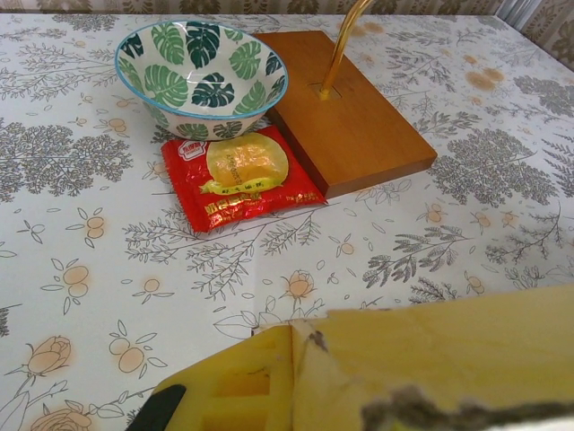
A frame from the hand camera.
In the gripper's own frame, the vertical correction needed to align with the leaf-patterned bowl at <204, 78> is 5 centimetres up.
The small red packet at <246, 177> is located 17 centimetres from the end effector's fingertips.
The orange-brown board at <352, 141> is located 23 centimetres from the end effector's fingertips.
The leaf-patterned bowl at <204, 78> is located 27 centimetres from the end effector's fingertips.
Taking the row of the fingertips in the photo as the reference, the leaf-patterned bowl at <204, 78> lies above it.
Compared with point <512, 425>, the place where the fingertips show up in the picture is higher.
